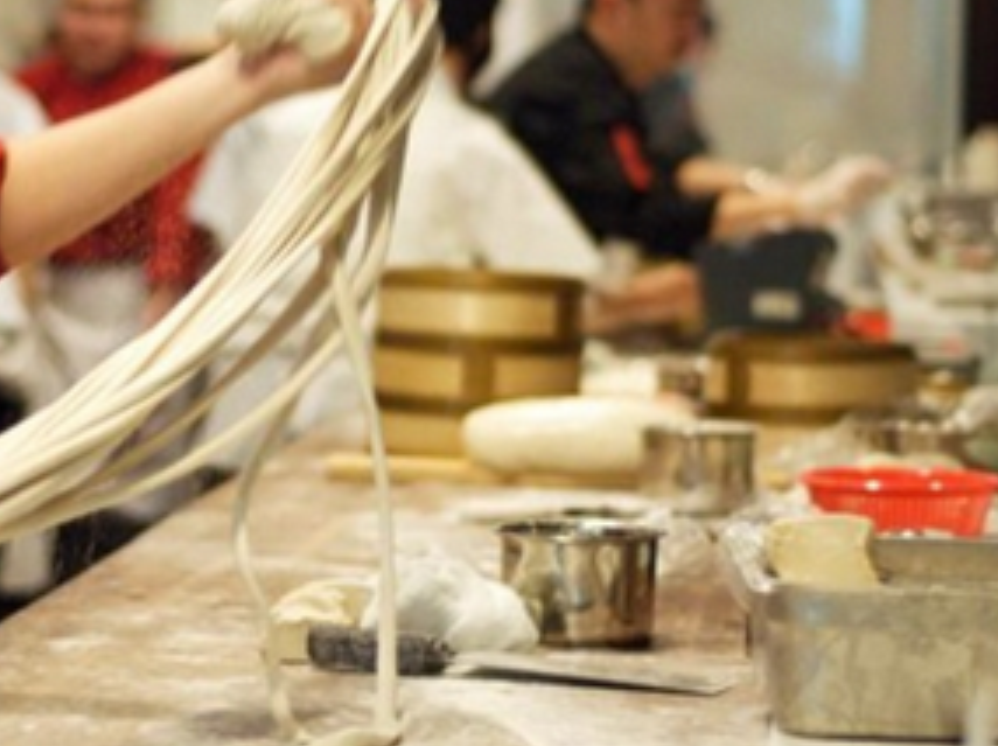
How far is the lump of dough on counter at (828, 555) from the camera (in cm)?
212.5
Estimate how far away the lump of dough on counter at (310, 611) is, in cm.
226.4
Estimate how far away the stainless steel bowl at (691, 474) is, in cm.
298.6
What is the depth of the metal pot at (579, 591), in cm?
228.5
